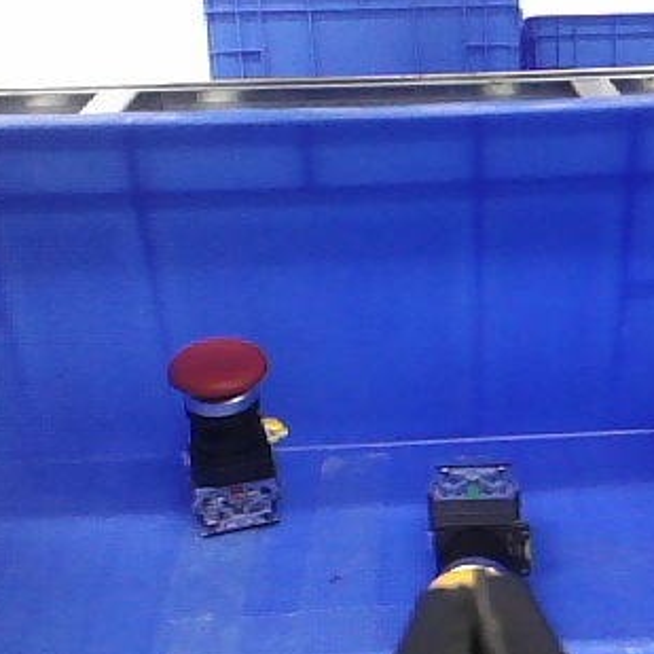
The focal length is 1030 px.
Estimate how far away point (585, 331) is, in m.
0.45
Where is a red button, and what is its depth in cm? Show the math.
Position in the image: (219, 367)
Edges: (170, 370), (267, 370)
Apparent size = 267 − 170 = 97 px
Actual size ≈ 3.6 cm
Depth = focal length × actual size / apparent size = 1030 × 3.6 / 97 = 38.2 cm
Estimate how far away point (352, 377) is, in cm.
45.4
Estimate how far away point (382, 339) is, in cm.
44.5
